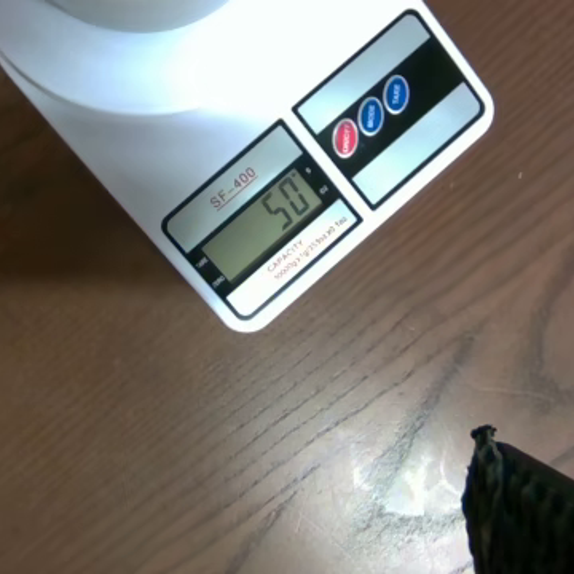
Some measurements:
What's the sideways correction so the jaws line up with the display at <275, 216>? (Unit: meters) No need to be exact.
0.02 meters right, roughly.
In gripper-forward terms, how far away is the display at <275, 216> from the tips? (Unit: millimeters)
138 millimeters ahead.
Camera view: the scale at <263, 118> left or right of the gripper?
The scale at <263, 118>? right.
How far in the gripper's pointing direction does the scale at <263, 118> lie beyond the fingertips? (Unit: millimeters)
152 millimeters ahead.
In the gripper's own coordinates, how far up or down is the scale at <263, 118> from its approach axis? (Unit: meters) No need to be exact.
It's 0.04 meters up in the gripper's frame.
